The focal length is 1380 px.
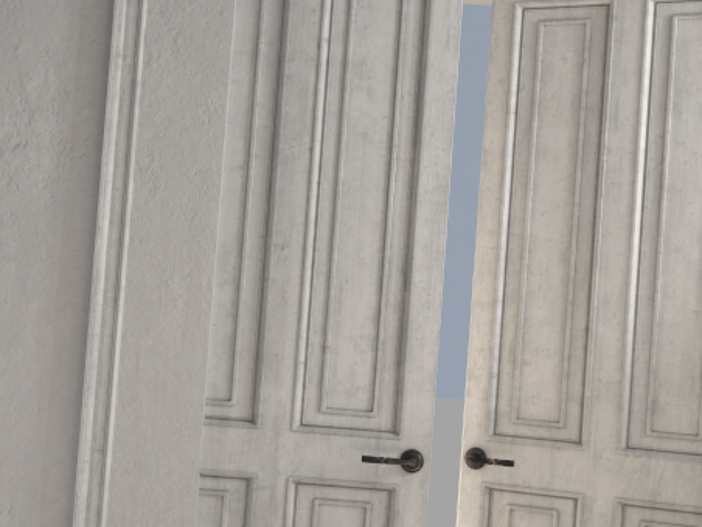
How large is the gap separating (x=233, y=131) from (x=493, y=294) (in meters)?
1.13

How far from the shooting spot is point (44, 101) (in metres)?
4.81

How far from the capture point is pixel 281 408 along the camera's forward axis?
4.72 meters

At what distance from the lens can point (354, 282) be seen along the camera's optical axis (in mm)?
4758

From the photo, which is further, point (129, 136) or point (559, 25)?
point (559, 25)

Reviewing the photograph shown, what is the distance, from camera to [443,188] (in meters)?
4.74

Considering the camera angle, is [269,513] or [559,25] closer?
[269,513]

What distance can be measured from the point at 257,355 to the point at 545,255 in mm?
1125

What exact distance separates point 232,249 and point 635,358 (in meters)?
1.47

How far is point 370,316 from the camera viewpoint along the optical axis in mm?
4750

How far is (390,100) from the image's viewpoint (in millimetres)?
4797

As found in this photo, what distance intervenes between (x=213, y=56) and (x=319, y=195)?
605 mm

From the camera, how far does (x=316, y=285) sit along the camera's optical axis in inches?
187

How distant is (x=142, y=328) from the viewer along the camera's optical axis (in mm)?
4737

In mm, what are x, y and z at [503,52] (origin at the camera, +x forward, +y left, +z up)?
(5144, -567, 784)

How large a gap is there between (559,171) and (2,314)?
80.9 inches

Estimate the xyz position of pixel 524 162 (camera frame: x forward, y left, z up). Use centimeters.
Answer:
(509, -64, 37)

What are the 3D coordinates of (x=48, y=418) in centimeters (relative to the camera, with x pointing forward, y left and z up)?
(473, 104, -54)

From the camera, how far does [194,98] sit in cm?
478

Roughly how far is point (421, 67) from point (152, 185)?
102cm
